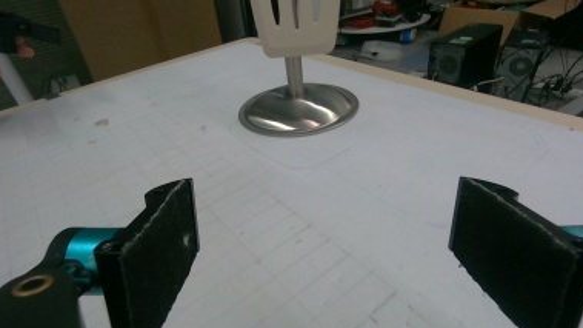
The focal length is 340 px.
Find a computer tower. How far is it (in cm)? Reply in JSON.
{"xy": [525, 45], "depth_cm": 134.2}
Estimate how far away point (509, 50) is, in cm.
136.0
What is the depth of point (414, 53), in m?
2.401
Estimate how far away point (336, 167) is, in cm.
30.4
